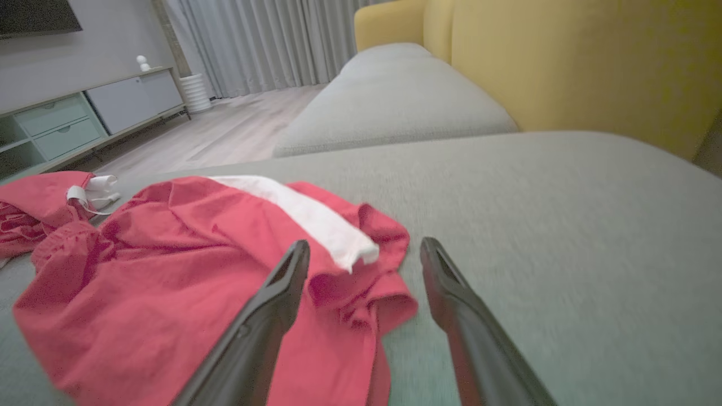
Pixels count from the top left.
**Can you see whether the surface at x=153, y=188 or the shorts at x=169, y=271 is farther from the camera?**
That would be the surface at x=153, y=188.

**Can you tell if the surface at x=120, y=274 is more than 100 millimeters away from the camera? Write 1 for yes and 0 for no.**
1

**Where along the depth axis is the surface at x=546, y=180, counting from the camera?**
Roughly 277 millimeters.

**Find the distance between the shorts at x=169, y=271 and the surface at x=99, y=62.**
My estimate is 3160 millimeters.

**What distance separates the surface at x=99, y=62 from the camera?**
Depth: 2190 millimeters.

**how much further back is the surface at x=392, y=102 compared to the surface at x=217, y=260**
by 453 millimeters

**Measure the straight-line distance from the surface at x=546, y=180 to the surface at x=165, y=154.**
About 2314 millimeters, straight-line.

